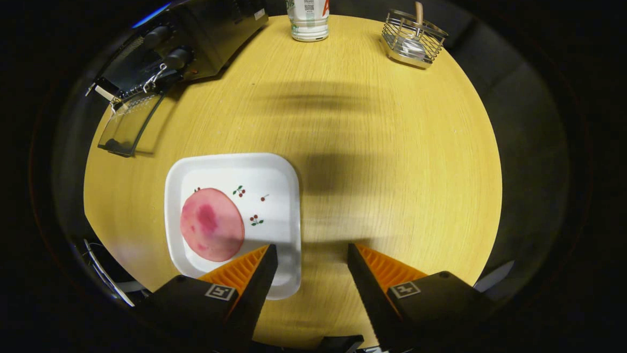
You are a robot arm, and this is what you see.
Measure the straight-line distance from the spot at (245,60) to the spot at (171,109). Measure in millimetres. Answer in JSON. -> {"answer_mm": 152}
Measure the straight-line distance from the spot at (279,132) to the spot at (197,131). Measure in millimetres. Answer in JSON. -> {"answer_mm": 118}
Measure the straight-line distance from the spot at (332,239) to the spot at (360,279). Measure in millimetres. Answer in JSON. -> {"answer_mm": 60}
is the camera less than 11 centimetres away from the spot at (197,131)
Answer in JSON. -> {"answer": false}
